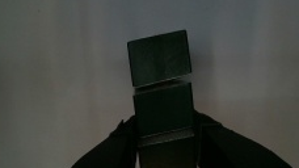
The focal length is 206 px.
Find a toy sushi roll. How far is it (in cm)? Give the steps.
Position in the image: (160, 63)
Edge pixels: (130, 65), (189, 53)
Size in pixels = √((189 − 130)² + (65 − 53)²) = 60 px
Physical size ≈ 3.5 cm
Distance = focal length × physical size ÷ size in pixels = 206 × 3.5 ÷ 60 = 12.0 cm
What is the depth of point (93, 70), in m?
0.184
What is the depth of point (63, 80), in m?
0.188
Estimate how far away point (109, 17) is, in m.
0.175
